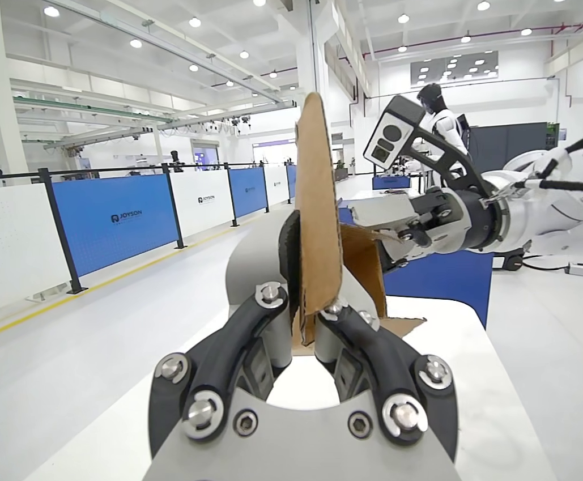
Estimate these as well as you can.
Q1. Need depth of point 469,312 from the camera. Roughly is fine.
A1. About 58 cm

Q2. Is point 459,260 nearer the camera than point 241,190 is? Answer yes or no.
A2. Yes

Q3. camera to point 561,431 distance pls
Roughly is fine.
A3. About 87 cm

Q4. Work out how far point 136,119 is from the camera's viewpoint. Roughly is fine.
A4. About 578 cm

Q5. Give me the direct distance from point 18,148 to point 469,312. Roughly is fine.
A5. About 350 cm

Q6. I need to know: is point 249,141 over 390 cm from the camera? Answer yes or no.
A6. Yes

